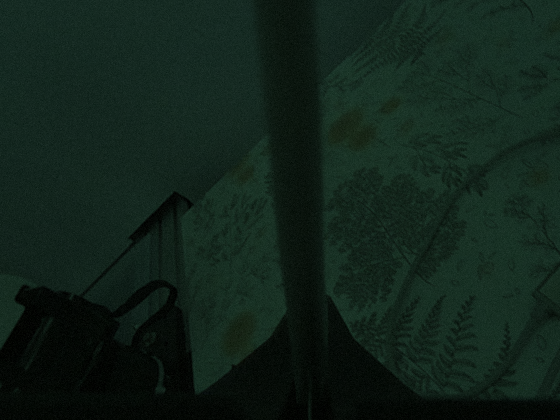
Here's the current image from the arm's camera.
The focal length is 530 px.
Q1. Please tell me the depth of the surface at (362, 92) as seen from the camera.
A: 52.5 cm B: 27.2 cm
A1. A

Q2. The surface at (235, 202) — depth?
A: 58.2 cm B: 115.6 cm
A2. A

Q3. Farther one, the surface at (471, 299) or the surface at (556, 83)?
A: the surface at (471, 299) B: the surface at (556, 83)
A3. B

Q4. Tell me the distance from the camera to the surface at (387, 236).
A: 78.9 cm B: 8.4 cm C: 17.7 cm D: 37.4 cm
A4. D

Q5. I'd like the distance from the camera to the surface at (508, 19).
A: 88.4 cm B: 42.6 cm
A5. B

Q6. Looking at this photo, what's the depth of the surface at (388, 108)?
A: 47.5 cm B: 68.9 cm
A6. A

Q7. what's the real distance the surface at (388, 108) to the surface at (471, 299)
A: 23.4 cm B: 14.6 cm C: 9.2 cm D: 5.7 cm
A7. A

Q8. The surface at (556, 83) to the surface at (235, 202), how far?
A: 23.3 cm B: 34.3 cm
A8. B

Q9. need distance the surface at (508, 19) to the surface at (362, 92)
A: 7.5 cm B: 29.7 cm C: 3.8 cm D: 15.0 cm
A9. D

